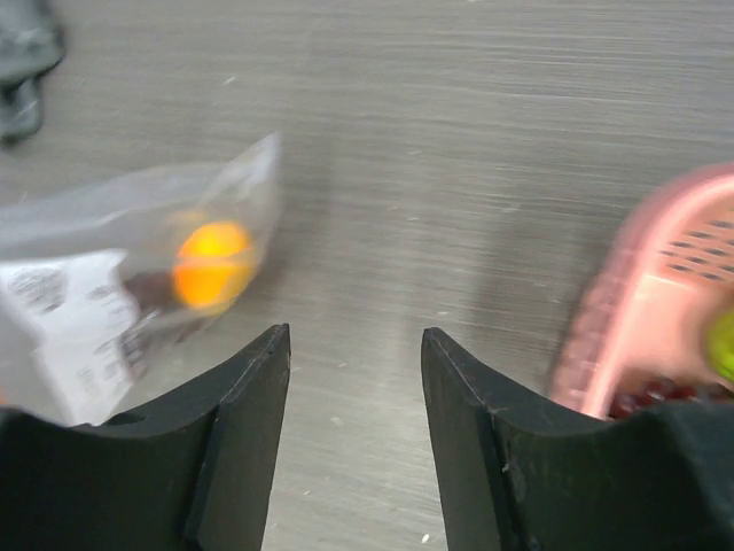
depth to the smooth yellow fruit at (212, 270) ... 34.6 centimeters
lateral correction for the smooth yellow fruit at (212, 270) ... Left
